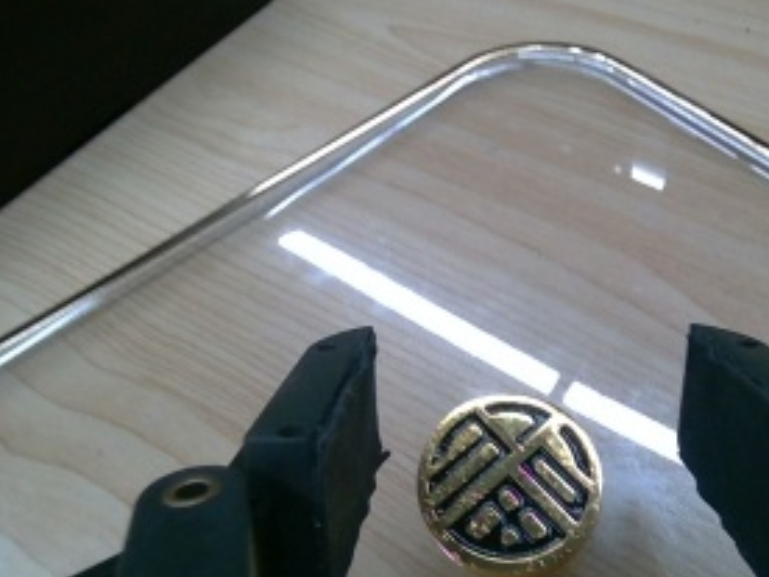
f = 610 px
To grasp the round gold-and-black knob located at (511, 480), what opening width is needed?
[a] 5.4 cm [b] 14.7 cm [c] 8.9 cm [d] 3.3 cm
d
